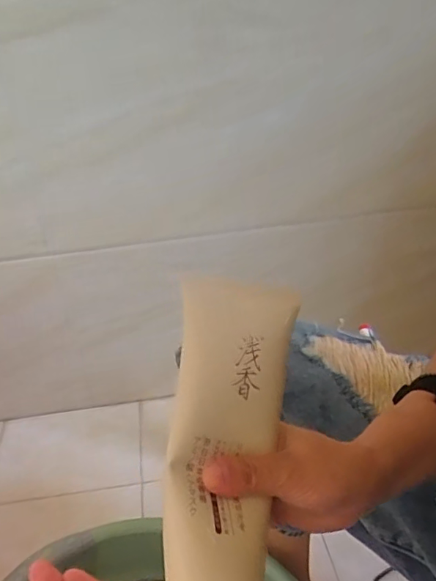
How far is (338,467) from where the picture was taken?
28.9 cm

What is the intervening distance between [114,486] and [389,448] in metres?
0.753

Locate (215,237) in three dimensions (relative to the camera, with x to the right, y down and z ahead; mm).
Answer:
(-5, -104, 994)

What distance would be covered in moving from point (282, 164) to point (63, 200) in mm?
415

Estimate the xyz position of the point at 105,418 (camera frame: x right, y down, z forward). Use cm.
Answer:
(-25.5, 29.2, 111.2)

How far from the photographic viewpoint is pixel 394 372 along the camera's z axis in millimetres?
501

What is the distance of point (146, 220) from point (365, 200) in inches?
17.45

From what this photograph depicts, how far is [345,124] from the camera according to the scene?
0.975 metres

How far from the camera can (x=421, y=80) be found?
0.948 meters

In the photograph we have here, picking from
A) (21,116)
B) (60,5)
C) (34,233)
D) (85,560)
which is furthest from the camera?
(34,233)

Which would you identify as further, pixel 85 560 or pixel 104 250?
pixel 104 250

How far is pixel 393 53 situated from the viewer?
36.28 inches

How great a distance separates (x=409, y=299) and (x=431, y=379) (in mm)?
787

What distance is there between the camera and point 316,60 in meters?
0.904

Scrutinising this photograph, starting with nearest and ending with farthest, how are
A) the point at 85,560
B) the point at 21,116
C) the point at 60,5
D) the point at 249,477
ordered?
the point at 249,477 → the point at 85,560 → the point at 60,5 → the point at 21,116

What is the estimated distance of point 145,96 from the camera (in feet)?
2.840

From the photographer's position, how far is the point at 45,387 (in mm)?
1098

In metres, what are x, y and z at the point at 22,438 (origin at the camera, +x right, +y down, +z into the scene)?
(-0.421, 0.318, 1.047)

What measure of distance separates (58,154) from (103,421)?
0.575m

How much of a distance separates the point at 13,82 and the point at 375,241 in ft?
2.392

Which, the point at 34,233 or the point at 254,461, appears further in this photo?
the point at 34,233

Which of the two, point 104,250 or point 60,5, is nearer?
point 60,5

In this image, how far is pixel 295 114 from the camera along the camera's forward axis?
94.6cm
